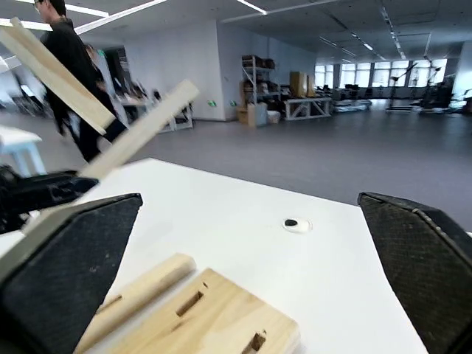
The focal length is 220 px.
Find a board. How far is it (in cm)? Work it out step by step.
Pixel: (155, 282)
Opposite edges: (122, 290), (137, 310)
Size in the image = sqrt((137 - 122)**2 + (310 - 290)**2) = 25 px
Real size ~ 3.1 cm
Distance = focal length * real size / size in the image = 220 * 3.1 / 25 = 27.3 cm
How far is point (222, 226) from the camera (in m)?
0.44
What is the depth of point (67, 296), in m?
0.06
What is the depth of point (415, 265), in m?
0.06
